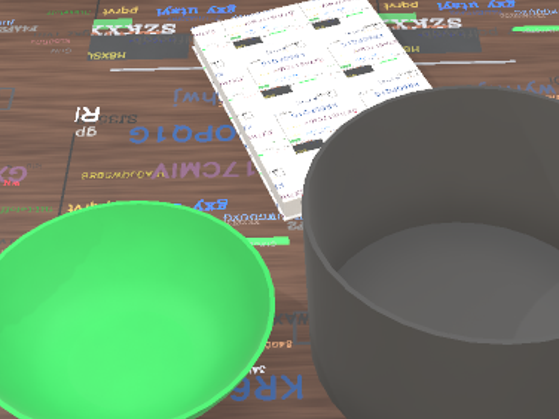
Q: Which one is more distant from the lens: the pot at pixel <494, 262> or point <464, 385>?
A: the pot at pixel <494, 262>
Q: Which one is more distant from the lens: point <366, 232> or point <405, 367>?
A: point <366, 232>
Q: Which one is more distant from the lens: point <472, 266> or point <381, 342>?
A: point <472, 266>
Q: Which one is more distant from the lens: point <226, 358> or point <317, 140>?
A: point <317, 140>
